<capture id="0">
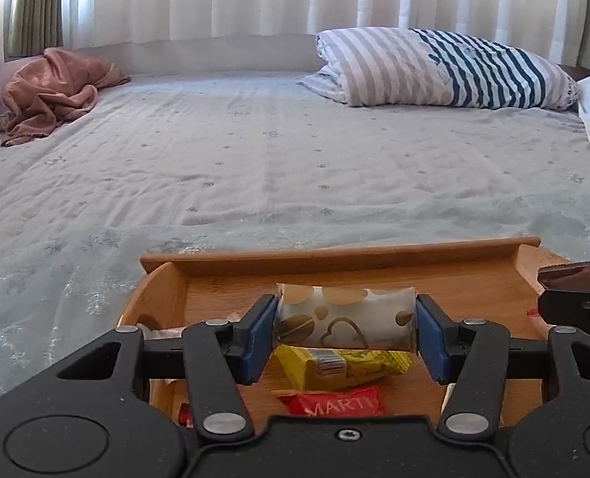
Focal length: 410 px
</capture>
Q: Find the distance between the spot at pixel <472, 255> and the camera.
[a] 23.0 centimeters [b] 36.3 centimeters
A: b
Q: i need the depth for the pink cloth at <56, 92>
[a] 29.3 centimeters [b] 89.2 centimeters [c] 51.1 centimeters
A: b
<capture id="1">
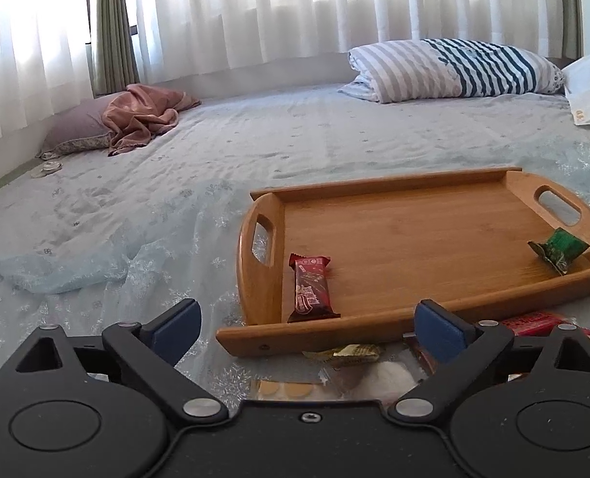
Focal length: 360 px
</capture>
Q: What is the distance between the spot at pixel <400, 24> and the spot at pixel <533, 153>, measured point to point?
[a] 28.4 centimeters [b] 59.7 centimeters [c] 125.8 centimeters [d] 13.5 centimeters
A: c
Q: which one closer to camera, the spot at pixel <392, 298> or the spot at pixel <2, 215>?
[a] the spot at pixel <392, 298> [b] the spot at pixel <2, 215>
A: a
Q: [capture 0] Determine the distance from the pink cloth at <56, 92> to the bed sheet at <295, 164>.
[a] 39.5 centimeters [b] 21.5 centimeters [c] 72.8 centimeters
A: c
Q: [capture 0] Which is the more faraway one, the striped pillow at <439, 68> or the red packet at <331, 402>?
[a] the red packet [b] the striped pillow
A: b
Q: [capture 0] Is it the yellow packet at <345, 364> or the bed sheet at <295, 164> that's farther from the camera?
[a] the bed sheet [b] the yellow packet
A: a
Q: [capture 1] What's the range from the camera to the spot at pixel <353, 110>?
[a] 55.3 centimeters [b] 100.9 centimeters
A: b
